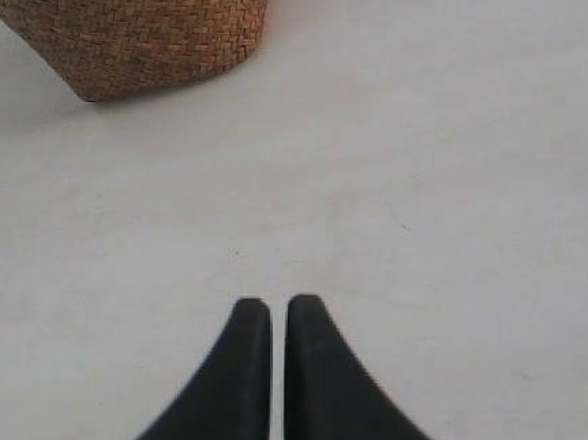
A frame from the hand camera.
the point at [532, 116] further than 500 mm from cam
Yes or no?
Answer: No.
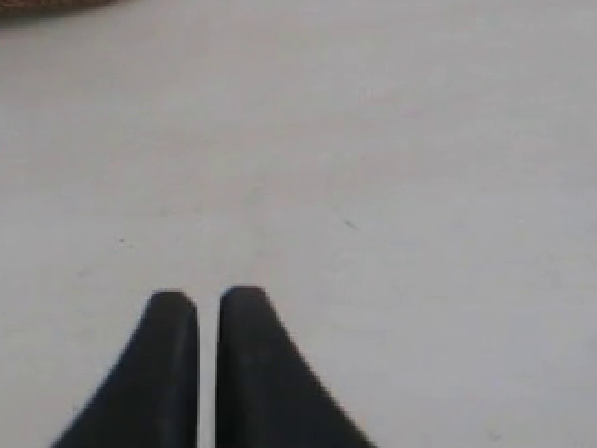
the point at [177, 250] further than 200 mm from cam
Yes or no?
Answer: Yes.
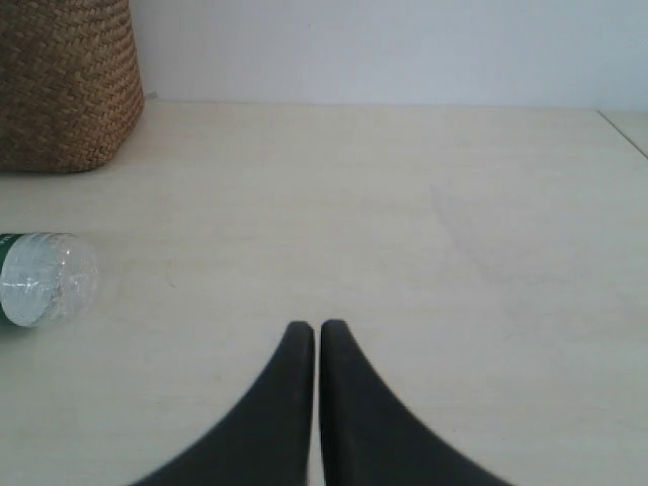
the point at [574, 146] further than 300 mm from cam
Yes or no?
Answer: Yes.
